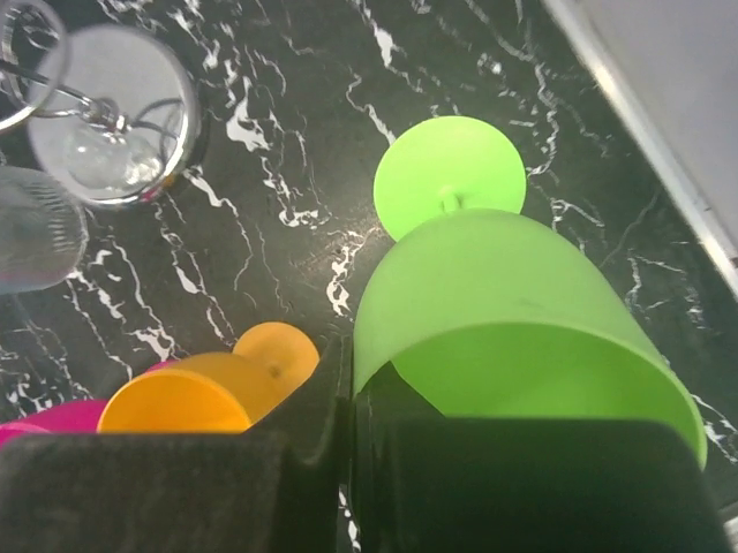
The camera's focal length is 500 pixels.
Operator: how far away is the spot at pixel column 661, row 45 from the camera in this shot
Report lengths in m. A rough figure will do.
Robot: 0.32
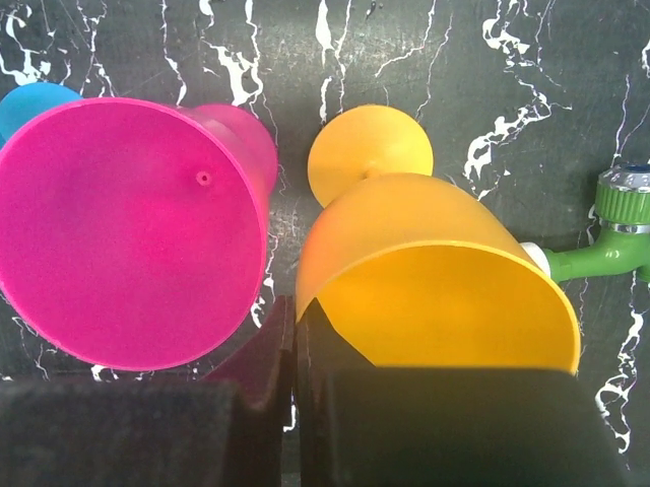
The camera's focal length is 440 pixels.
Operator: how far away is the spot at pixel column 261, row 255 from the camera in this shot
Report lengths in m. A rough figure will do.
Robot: 0.13
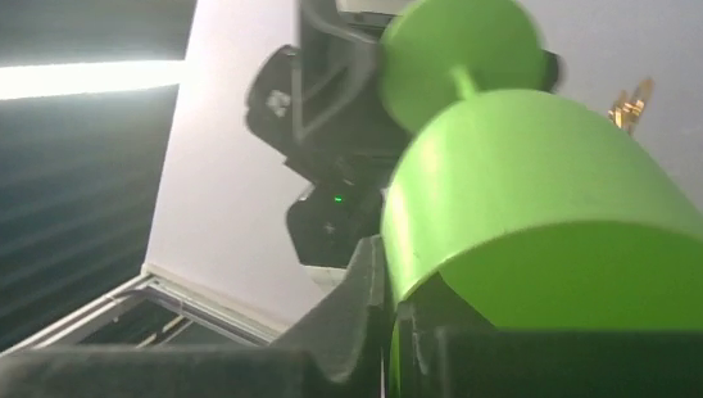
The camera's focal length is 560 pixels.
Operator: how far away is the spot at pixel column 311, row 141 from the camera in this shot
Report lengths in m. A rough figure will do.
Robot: 0.29
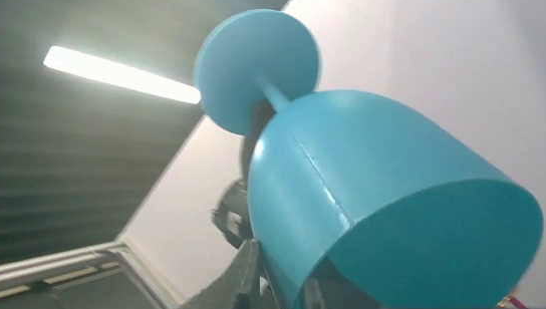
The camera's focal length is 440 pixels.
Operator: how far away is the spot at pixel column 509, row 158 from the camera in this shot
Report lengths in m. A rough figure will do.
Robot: 0.73
